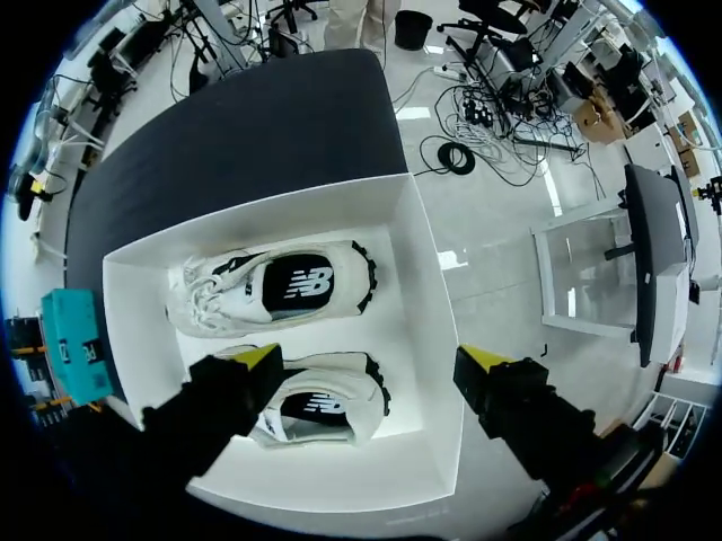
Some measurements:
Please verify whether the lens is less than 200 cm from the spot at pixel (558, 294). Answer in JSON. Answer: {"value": true}
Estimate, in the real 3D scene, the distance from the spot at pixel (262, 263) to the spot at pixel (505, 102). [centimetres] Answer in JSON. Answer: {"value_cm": 161.3}
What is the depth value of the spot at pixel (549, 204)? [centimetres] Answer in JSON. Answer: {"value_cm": 109.4}
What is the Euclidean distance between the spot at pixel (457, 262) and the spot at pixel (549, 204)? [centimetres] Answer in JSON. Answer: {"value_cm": 77.0}
